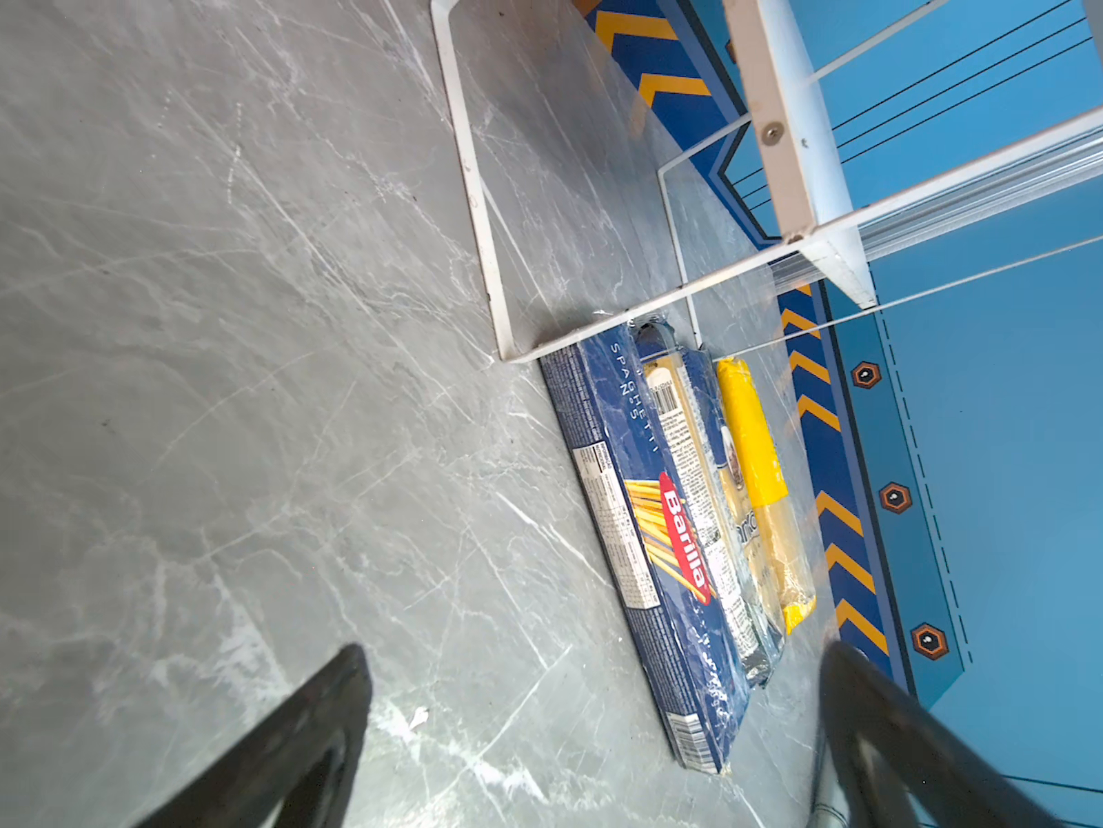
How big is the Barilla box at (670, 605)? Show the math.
Physical span ≈ 26.1 cm
Edge pixels: (582, 342), (724, 767)
Span in pixels = √((724 - 582)² + (767 - 342)²) = 448 px
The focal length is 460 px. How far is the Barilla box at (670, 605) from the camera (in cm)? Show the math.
Distance from the camera = focal length · physical span / span in pixels = 460 · 26.1 / 448 = 26.8 cm
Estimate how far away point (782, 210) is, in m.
0.170
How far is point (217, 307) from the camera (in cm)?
15.6
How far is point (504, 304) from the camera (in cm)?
26.4
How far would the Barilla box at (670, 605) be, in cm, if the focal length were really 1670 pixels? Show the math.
Distance from the camera = focal length · physical span / span in pixels = 1670 · 26.1 / 448 = 97.3 cm
